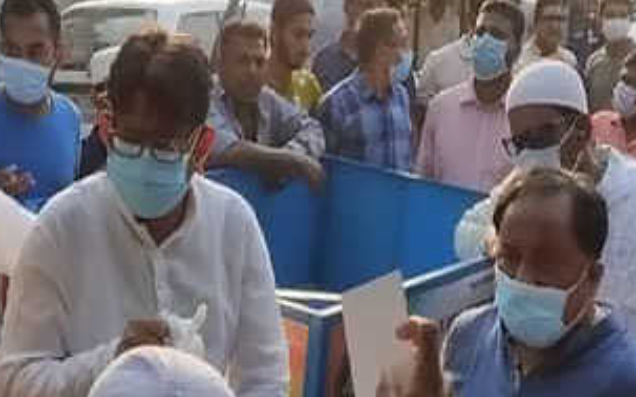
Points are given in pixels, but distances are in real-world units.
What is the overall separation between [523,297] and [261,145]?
262 cm

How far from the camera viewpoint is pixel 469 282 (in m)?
3.81

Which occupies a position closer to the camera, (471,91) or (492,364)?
(492,364)

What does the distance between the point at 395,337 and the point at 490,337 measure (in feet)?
2.70

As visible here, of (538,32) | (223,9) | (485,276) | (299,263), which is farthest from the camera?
(223,9)

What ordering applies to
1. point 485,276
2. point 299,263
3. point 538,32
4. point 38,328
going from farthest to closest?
point 538,32, point 299,263, point 485,276, point 38,328

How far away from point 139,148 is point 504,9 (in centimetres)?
438

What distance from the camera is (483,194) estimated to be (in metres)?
4.89

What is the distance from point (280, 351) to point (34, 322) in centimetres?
55

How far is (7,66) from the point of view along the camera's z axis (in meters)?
4.46

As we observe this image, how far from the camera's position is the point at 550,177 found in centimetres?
275

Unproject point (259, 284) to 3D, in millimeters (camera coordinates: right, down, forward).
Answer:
(-127, 185, 2755)

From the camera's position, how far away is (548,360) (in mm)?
2566

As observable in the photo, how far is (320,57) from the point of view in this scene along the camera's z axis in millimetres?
7941

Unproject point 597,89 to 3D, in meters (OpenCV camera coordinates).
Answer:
(1.91, -0.75, 8.86)

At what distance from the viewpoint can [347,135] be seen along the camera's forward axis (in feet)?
19.6

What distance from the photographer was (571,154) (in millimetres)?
4443

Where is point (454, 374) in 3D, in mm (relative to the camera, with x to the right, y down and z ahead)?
(297, 385, 2813)

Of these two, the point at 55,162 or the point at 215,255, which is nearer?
the point at 215,255

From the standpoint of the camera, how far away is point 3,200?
2957 millimetres

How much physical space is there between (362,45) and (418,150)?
0.67m

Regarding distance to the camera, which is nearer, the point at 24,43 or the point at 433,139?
the point at 24,43

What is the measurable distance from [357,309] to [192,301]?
27.6 inches
